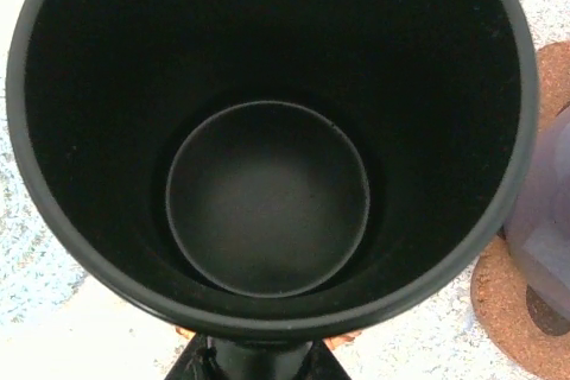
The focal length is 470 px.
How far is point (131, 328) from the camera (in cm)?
16.8
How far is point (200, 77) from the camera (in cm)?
12.1
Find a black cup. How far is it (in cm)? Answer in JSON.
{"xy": [266, 197], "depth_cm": 12.8}
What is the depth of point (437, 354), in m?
0.161
